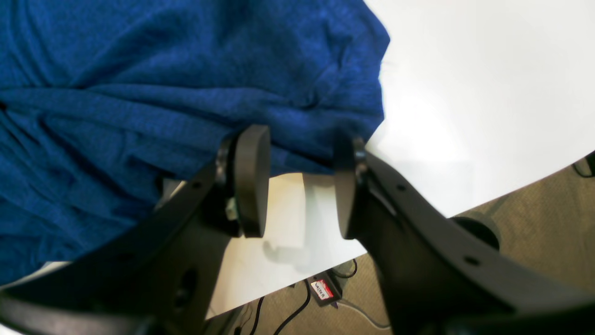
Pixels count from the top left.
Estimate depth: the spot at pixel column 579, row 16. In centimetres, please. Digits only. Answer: 13.7
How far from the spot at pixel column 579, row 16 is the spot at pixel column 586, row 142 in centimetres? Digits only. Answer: 7.1
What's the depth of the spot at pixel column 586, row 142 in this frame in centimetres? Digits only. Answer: 14.7
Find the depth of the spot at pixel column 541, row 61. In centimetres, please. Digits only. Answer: 14.4
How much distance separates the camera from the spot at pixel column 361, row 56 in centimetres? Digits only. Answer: 13.1
